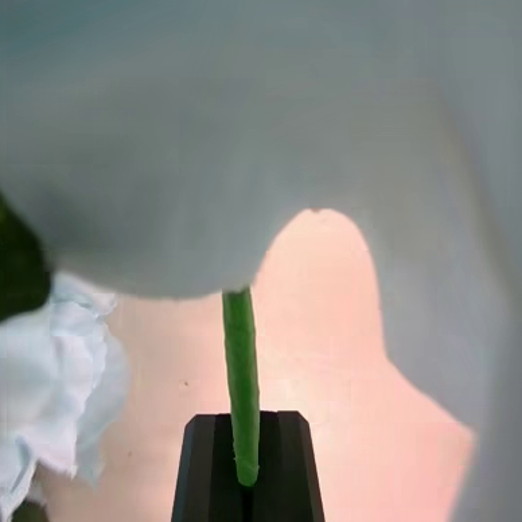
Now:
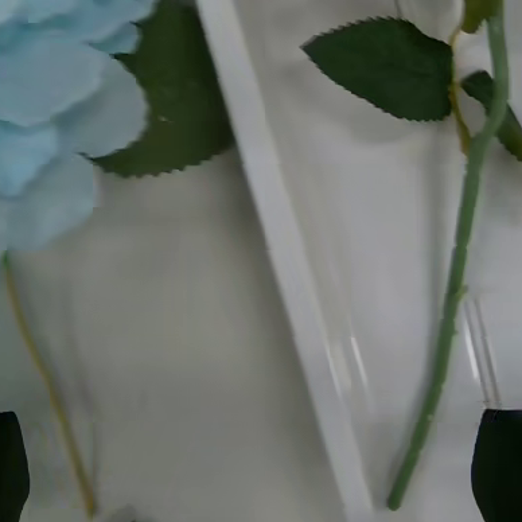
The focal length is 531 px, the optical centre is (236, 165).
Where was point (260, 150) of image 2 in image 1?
out of view
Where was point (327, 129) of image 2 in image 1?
out of view
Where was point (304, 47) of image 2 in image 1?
out of view
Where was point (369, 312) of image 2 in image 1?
out of view
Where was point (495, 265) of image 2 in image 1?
out of view
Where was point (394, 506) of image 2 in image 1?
out of view
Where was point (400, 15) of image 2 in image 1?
out of view
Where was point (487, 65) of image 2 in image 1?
out of view
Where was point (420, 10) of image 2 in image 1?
out of view
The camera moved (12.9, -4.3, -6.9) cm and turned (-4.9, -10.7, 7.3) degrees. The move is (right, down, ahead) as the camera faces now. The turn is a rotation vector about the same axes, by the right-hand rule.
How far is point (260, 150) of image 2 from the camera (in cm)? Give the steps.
Same point in image 1: out of view, so can't triangulate
Estimated depth ≈ 18.7 cm
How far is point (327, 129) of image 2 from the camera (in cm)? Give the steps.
Same point in image 1: out of view, so can't triangulate
Estimated depth ≈ 21.1 cm
